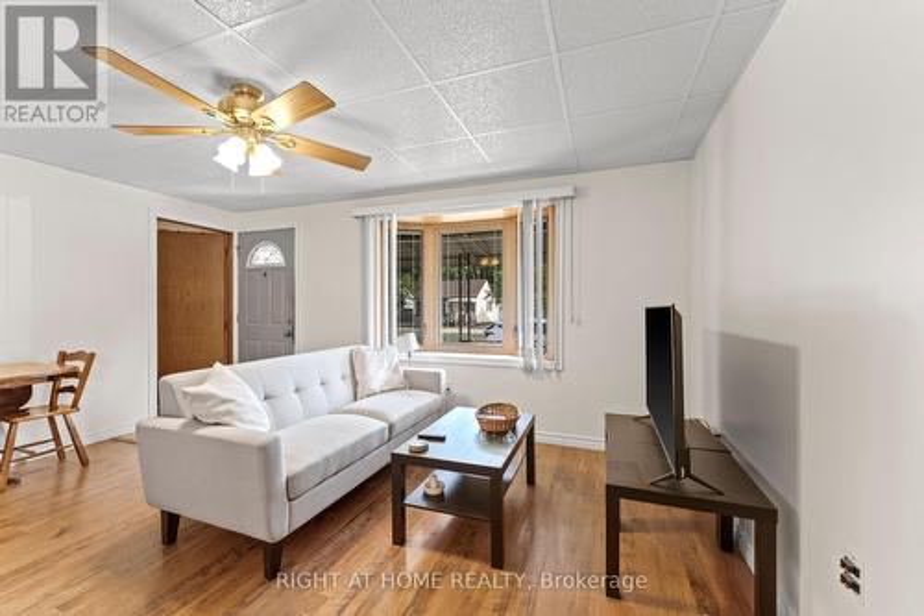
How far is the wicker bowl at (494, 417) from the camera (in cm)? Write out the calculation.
Edge pixels: (475, 415), (519, 415)
Physical span ≈ 26.4 cm
Span in the image = 519 − 475 = 44 px
Focal length ≈ 390 px
Depth = focal length × physical span / span in the image = 390 × 26.4 / 44 = 234.0 cm
